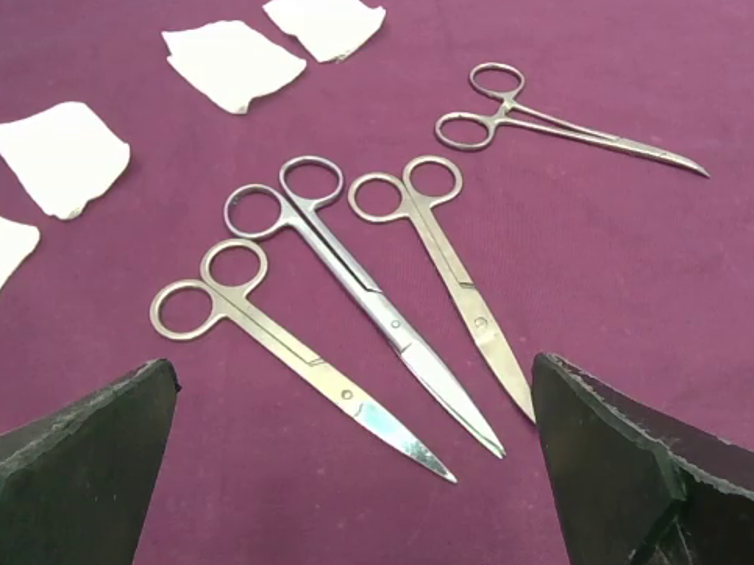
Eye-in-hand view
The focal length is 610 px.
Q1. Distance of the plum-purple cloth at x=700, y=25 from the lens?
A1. ~0.332m

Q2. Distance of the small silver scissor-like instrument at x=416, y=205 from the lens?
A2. ~0.268m

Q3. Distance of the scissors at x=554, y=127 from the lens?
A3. ~0.294m

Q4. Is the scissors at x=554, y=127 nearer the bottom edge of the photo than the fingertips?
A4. No

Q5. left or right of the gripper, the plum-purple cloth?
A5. Right

